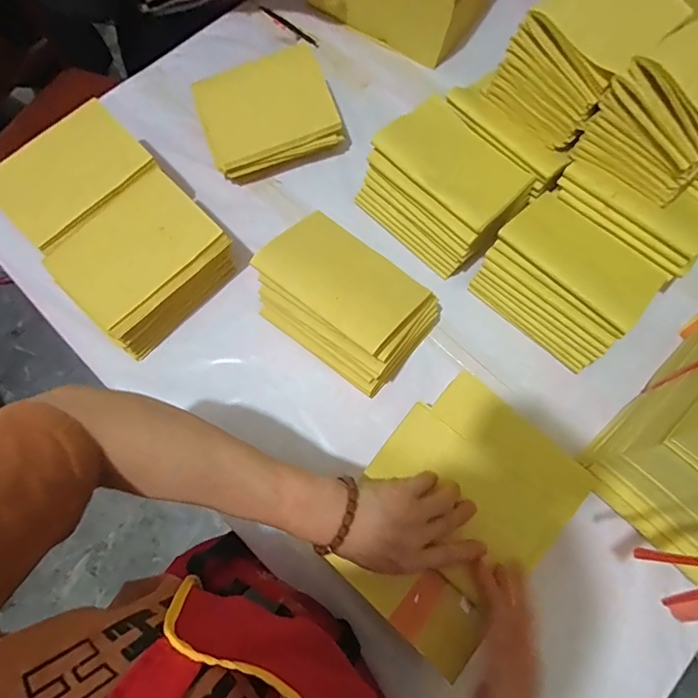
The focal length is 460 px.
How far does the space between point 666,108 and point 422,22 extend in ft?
1.238

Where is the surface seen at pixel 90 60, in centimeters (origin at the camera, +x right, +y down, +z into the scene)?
(-76.6, -85.5, 136.5)

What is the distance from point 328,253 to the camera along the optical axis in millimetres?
491

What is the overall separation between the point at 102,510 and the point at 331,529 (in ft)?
4.121

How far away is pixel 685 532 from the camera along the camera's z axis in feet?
1.386

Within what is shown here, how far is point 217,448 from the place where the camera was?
0.333 metres

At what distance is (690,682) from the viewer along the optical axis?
122.0 centimetres

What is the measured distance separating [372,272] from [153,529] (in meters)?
1.191

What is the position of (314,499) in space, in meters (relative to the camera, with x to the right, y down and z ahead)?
(-0.026, 0.115, 0.351)

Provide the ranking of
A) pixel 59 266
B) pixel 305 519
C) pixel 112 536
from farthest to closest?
1. pixel 112 536
2. pixel 59 266
3. pixel 305 519

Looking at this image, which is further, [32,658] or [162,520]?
[162,520]

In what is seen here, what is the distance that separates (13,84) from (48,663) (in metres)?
1.559

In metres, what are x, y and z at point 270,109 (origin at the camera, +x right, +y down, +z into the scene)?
(-0.098, -0.300, 0.578)

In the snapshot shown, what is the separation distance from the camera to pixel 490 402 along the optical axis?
1.525 ft

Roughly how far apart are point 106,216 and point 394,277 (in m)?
0.326

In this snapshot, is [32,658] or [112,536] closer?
[32,658]

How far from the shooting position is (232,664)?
221mm

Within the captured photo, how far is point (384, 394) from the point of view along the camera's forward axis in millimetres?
545

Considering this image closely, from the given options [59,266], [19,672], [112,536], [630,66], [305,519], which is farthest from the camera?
[112,536]

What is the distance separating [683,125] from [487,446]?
0.358m

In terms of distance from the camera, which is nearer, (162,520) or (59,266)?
(59,266)

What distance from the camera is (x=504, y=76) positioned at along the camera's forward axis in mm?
534

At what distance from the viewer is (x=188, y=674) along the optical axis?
209 mm
